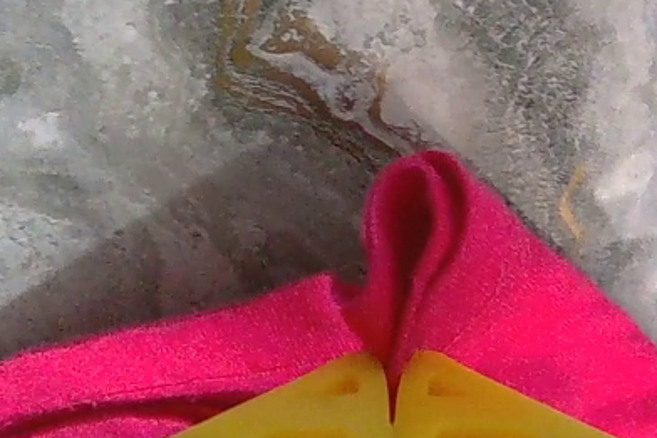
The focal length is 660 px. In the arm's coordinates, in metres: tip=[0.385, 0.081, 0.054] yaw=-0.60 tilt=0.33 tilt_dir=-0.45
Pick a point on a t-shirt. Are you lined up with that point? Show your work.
T-shirt: at (416, 220)
Spot straight below the gripper: (331, 265)
Error right in the picture ≈ 0.016 m
Error up in the picture ≈ 0.006 m
Picture right, in the arm's axes = (cos(yaw), sin(yaw)) = (cos(-0.60), sin(-0.60)) = (0.825, -0.565)
Picture up, in the arm's axes = (-sin(yaw), cos(yaw)) = (0.565, 0.825)
Move = error right * picture right + error up * picture up = 0.016 * (0.825, -0.565) + 0.006 * (0.565, 0.825) = (0.017, -0.004) m
New position = tip + move = (0.385, 0.081) + (0.017, -0.004) = (0.402, 0.077) m
Length of the move = sqrt(0.017^2 + (-0.004)^2) = 0.017 m
Lined up (within 0.02 m)? 0.017 < 0.02, so yes
